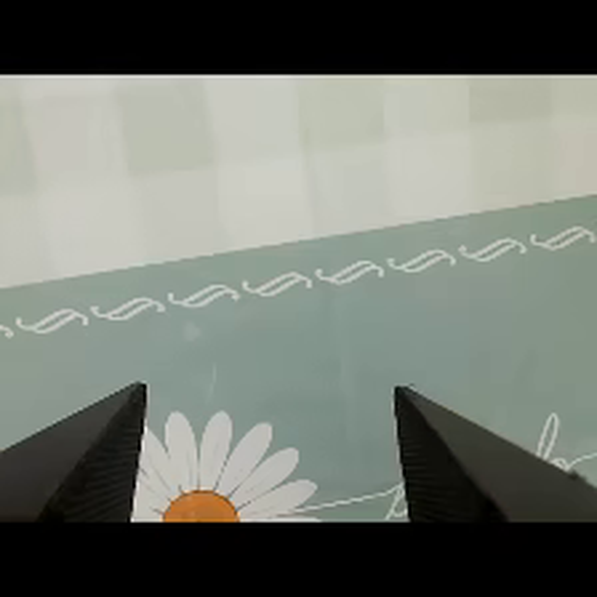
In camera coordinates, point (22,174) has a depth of 27.9 centimeters.
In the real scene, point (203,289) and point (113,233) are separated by 4.7 centimeters, point to point.
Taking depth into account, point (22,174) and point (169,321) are 9.0 centimeters apart.
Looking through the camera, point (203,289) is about 29.5 centimeters away.
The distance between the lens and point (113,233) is 28.7 centimeters.
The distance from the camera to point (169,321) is 29.5 centimeters.
